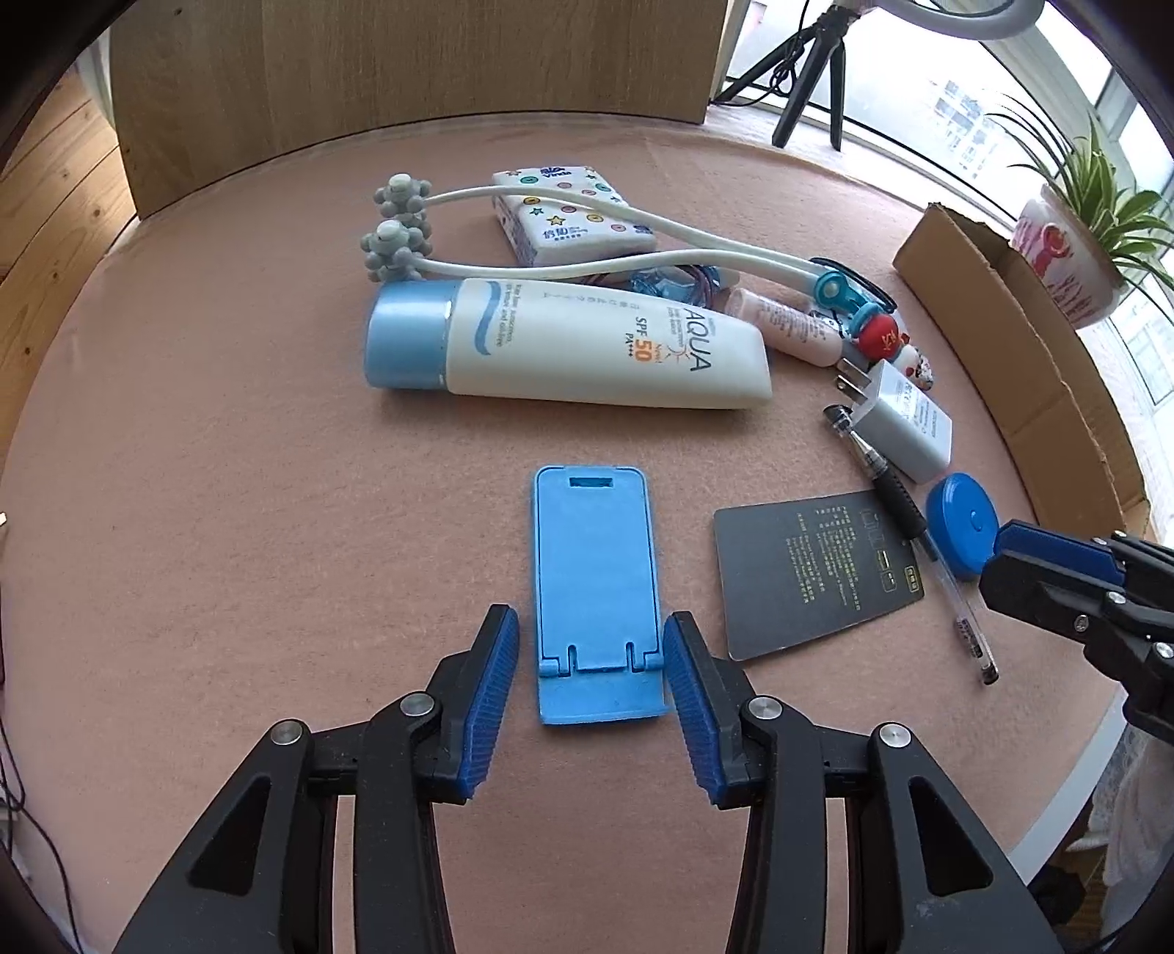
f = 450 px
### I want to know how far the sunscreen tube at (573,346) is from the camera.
About 137 mm from the camera.

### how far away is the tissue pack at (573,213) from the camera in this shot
162 mm or so.

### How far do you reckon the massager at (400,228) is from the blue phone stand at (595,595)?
About 141 mm, straight-line.

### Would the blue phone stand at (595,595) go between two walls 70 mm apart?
Yes

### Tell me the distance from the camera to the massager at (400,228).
Around 129 mm.

